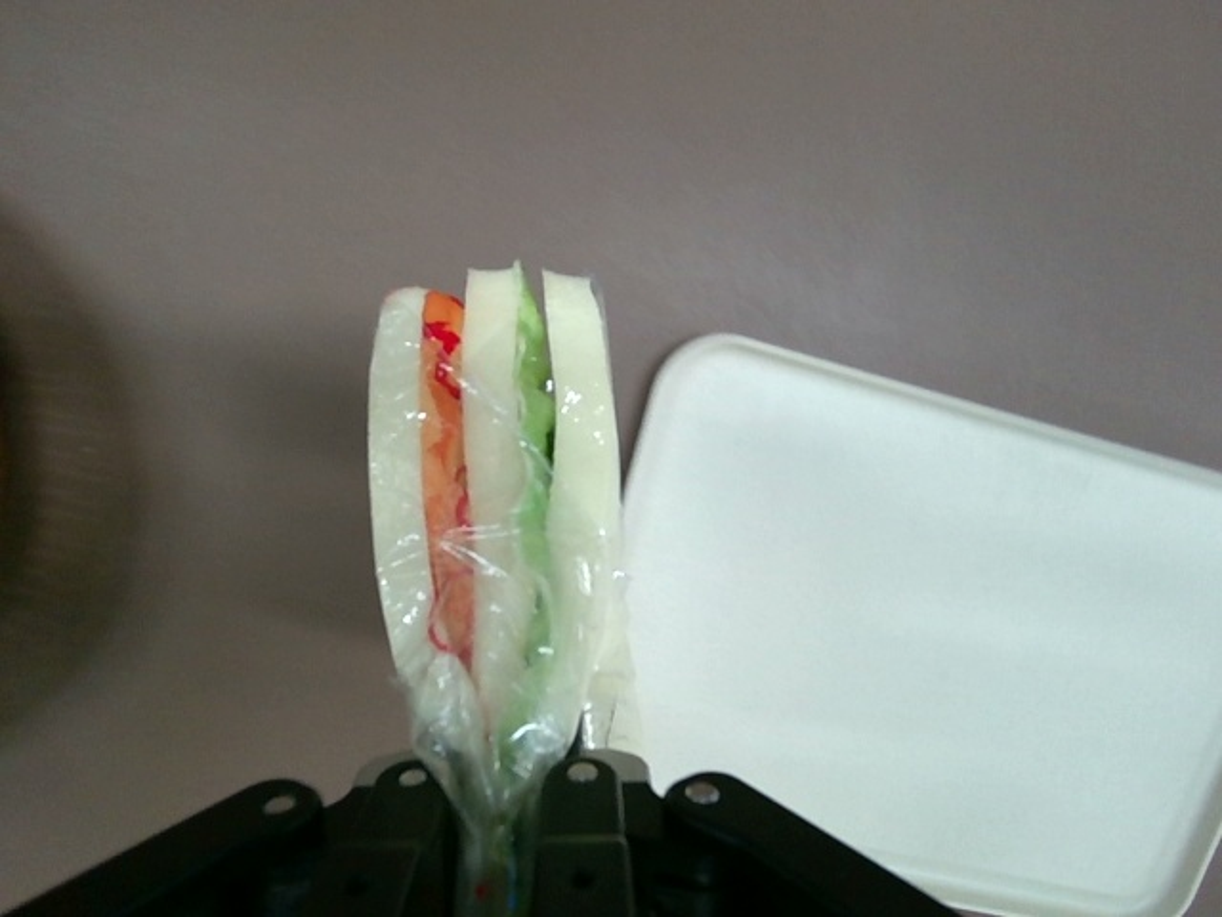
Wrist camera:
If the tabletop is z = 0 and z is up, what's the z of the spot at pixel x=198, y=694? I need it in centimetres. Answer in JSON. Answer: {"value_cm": 0.0}
